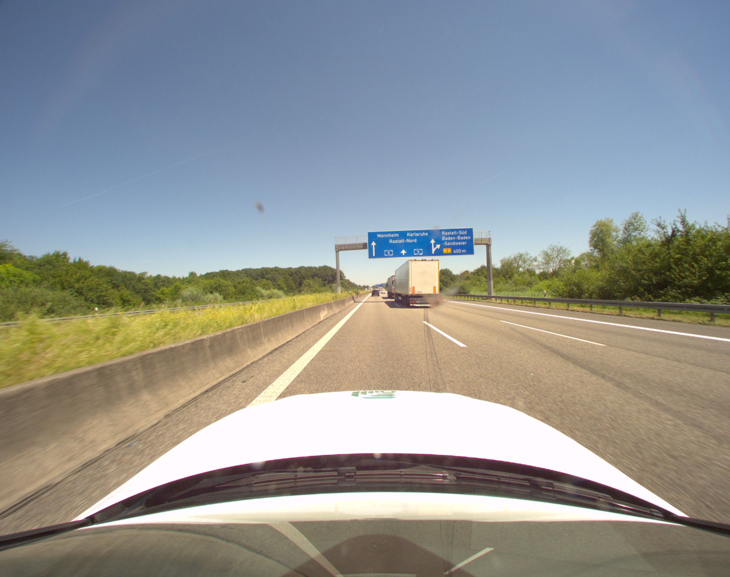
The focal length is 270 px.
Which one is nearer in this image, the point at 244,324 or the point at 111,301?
the point at 244,324

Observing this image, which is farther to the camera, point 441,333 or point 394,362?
point 441,333

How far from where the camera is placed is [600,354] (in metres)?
6.21

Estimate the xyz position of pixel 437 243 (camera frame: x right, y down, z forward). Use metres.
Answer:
(8.53, -5.46, 34.60)

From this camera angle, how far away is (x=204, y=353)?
14.5 ft

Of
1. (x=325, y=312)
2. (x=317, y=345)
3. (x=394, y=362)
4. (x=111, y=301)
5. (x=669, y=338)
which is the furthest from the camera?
(x=111, y=301)

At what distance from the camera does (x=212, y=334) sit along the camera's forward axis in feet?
15.8

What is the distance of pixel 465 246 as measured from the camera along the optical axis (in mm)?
34532

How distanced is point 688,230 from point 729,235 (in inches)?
65.5

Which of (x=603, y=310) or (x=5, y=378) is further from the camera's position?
(x=603, y=310)

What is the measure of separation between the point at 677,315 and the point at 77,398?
67.9ft

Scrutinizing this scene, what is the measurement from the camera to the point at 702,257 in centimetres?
1544

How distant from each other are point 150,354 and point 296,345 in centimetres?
434

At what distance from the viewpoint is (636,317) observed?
44.3 ft

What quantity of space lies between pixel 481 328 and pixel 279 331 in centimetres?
746

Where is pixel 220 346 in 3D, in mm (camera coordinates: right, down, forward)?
(-2691, 1058, 4911)

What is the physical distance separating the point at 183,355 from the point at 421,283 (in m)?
18.8

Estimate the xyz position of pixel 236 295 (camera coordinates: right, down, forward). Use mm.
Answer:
(-26809, 1785, 54809)

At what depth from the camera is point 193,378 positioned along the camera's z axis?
13.2 feet

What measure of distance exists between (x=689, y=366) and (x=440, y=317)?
32.7ft

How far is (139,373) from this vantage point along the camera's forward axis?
10.6 feet

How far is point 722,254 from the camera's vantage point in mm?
14494

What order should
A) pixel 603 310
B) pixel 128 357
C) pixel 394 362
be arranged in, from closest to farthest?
pixel 128 357 < pixel 394 362 < pixel 603 310
